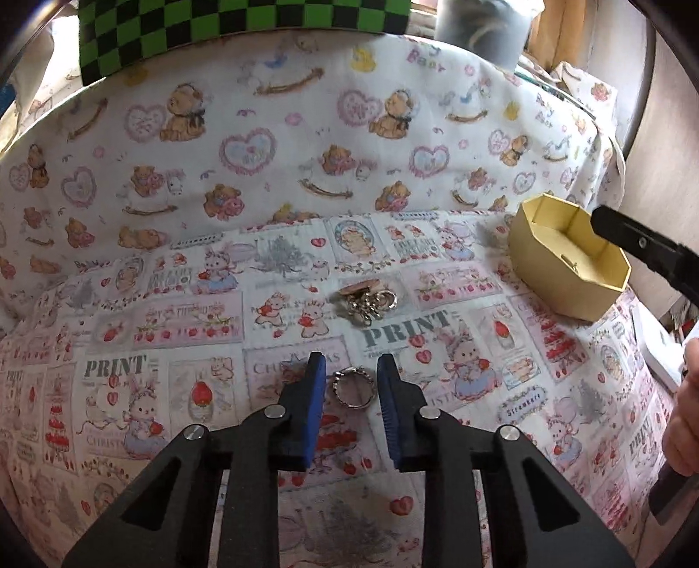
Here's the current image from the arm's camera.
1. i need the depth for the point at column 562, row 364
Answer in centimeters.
About 13.7 centimeters
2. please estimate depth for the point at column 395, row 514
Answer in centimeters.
About 8.6 centimeters
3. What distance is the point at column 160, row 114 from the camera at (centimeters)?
About 10.0 centimeters
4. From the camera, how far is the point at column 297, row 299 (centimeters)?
About 15.4 centimeters
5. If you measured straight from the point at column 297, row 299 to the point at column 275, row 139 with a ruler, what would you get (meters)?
About 0.101 meters
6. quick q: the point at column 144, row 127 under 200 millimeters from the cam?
Yes
